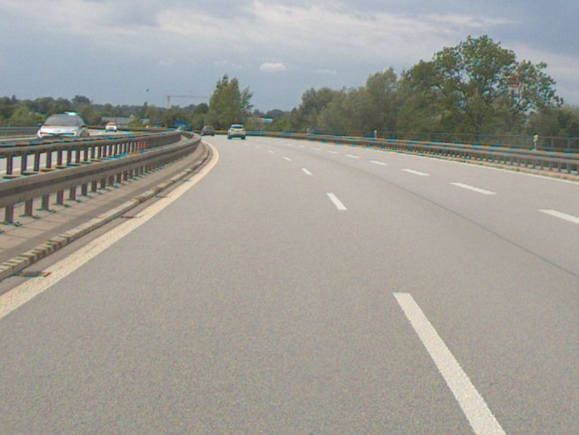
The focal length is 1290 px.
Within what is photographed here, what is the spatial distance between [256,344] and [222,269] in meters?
4.73

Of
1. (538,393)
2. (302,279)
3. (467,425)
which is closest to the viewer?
(467,425)

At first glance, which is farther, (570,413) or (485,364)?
(485,364)

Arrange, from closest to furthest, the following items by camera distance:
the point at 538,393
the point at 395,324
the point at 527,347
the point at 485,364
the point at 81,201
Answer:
the point at 538,393, the point at 485,364, the point at 527,347, the point at 395,324, the point at 81,201

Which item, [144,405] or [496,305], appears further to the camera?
[496,305]

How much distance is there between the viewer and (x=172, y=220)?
21.2 m

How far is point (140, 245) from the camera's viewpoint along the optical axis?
54.3 feet

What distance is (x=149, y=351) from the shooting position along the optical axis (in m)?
8.93

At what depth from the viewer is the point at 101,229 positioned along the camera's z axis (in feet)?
62.5

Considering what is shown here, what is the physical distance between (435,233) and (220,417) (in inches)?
468

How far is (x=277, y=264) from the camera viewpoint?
1448 cm

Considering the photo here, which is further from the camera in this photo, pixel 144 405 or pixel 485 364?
pixel 485 364

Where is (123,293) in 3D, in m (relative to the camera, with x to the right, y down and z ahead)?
(-1.50, 0.65, 11.88)

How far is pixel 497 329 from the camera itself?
9892mm

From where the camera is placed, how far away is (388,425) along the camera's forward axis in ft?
22.2

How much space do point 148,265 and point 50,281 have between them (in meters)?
1.63

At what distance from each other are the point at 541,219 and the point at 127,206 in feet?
23.8

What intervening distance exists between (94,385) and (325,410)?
4.99ft

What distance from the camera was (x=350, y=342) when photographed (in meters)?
9.22

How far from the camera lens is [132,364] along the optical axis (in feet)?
27.6

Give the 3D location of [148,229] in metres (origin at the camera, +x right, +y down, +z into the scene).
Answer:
(-2.05, 0.16, 19.15)

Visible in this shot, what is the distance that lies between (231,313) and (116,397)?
3332 millimetres

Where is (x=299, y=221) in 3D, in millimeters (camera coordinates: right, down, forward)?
(175, 51, 21066)
